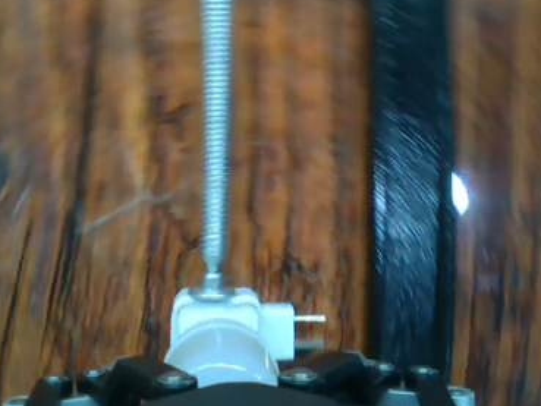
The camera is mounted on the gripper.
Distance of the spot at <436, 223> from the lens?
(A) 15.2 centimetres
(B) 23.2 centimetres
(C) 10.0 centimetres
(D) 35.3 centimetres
D
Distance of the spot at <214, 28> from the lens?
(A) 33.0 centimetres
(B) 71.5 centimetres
A
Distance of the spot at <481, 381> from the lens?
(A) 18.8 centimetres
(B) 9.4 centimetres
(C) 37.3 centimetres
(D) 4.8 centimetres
C
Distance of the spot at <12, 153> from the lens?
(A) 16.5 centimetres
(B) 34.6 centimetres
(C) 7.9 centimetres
B
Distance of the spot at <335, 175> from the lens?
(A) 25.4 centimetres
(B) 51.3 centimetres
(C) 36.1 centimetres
C
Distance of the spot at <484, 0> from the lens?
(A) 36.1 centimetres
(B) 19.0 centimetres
A
